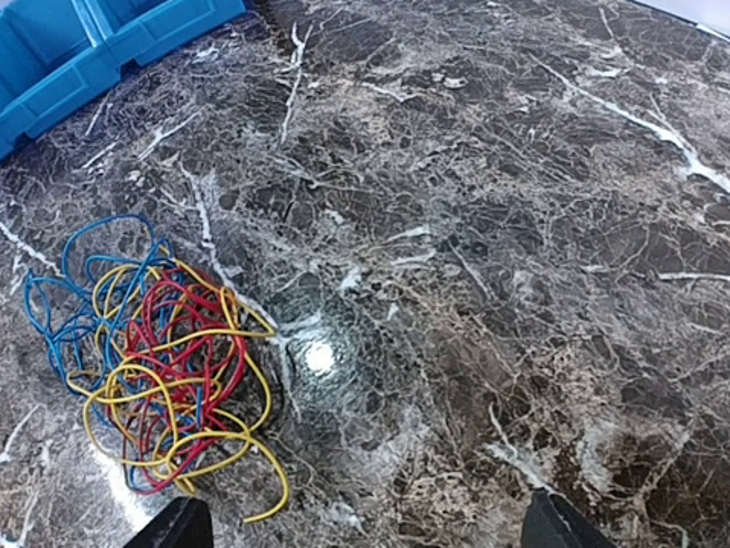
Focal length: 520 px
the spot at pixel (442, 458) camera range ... 8 inches
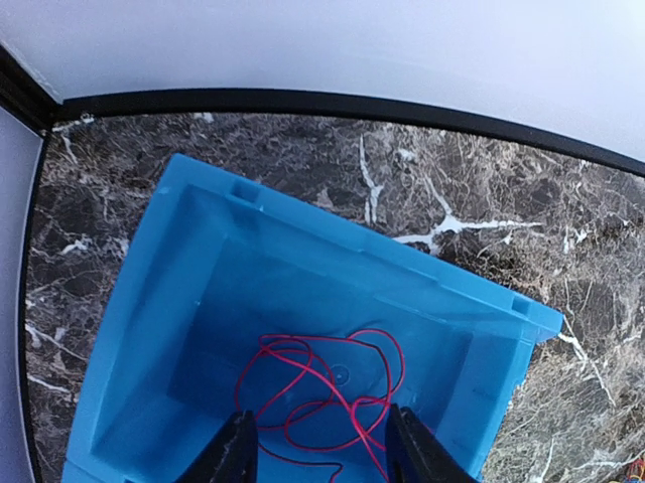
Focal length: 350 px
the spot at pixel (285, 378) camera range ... 9 inches
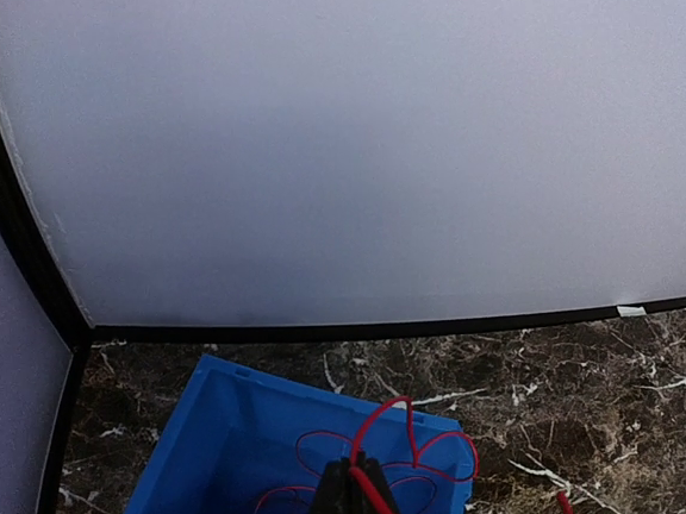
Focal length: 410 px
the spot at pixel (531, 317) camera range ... 21 inches
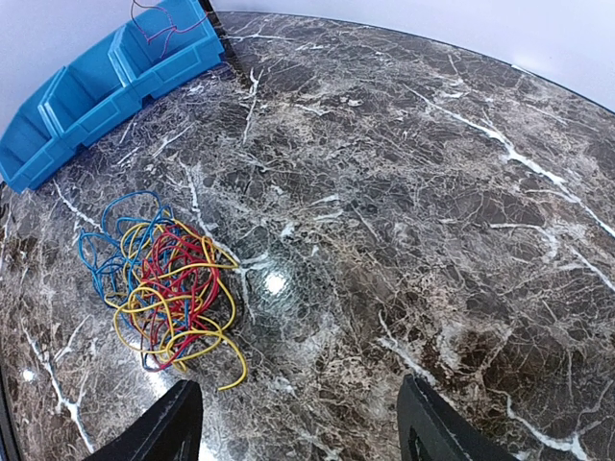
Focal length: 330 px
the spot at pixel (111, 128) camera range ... 19 inches
